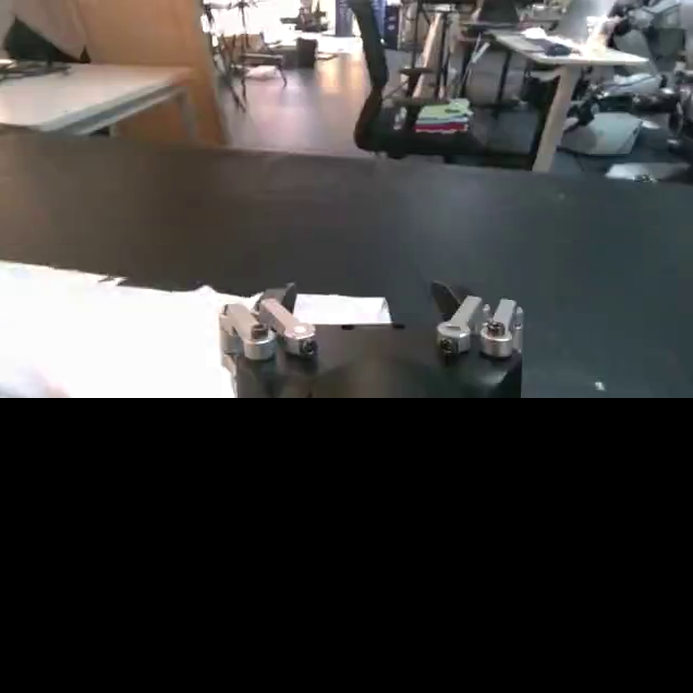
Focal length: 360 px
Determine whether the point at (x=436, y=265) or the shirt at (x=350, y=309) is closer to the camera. shirt at (x=350, y=309)
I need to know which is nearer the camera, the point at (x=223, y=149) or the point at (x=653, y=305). point at (x=653, y=305)
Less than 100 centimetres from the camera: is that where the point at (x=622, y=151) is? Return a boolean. false
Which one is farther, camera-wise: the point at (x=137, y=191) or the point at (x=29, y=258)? point at (x=137, y=191)
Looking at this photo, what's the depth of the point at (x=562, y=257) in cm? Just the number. 37.5
